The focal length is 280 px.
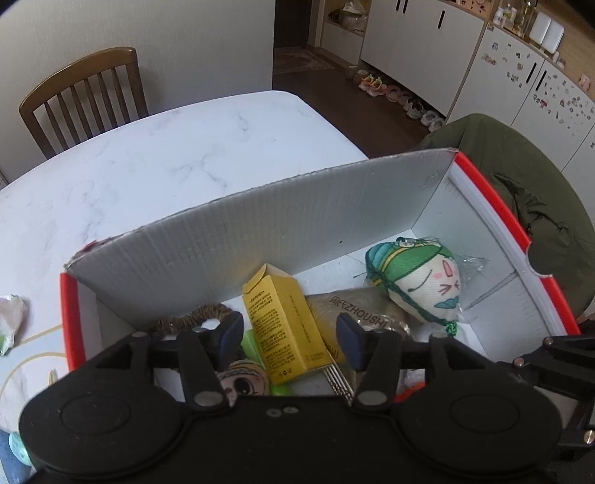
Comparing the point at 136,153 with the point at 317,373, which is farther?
the point at 136,153

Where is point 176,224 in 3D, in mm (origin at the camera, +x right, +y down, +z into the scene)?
(-57, -15, 129)

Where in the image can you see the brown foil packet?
(357, 317)

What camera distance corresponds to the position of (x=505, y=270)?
0.550ft

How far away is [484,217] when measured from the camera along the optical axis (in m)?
0.174

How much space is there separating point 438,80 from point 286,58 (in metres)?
1.464

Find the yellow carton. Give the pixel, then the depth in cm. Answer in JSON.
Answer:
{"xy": [286, 324], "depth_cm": 17.3}

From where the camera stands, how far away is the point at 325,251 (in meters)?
0.226

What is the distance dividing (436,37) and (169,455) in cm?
209.7

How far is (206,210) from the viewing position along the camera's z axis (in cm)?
13.2

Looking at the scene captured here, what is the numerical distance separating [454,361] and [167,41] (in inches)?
44.56

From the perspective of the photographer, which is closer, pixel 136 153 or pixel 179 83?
pixel 136 153

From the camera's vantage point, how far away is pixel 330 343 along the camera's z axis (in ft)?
0.582

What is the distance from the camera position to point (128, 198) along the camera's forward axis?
0.268 m

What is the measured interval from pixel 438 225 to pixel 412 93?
2.073 m

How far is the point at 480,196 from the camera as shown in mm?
171

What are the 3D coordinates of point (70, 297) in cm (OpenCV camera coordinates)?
(-11.0, 2.1, 10.4)

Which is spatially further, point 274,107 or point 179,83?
point 179,83

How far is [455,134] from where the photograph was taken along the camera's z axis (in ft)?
1.588
